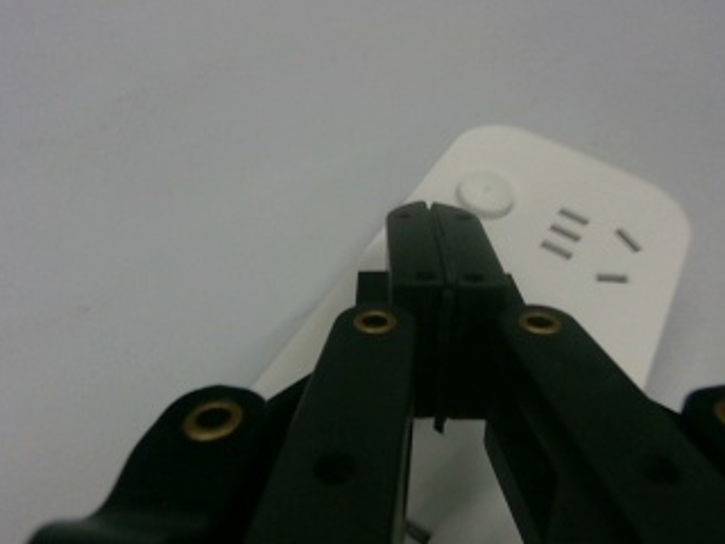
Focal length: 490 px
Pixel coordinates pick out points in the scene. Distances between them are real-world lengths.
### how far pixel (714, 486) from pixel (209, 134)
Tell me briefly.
They're about 0.185 meters apart.

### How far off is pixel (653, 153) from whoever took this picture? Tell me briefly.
Somewhere near 0.184 meters.

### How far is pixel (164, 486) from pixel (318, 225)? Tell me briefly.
They're about 0.117 meters apart.

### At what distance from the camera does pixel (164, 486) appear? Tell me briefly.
Estimated at 0.052 meters.

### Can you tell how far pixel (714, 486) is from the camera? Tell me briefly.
The camera is 0.045 meters from pixel (714, 486).

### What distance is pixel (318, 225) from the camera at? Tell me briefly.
Its depth is about 0.163 meters.

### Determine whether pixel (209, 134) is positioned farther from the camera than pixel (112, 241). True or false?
True.

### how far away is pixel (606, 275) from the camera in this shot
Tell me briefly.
The depth is 0.113 meters.

